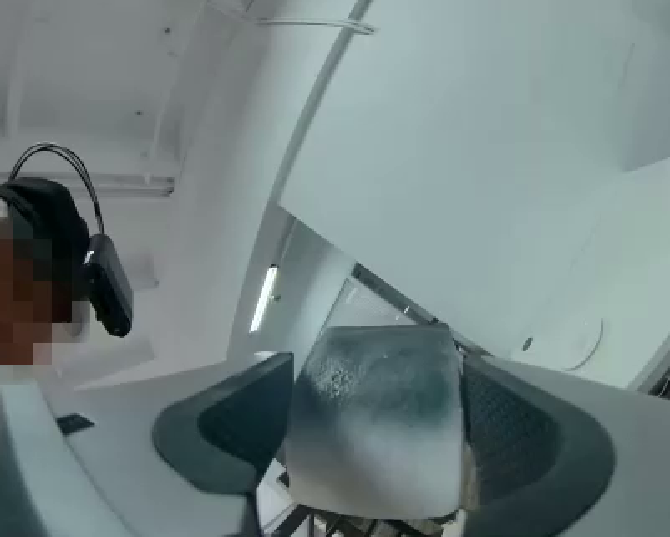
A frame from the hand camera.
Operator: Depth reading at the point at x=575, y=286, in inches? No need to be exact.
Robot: Close to 24 inches.
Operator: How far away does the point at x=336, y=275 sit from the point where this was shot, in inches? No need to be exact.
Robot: The depth is 166 inches.
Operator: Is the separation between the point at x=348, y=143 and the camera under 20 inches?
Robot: No.
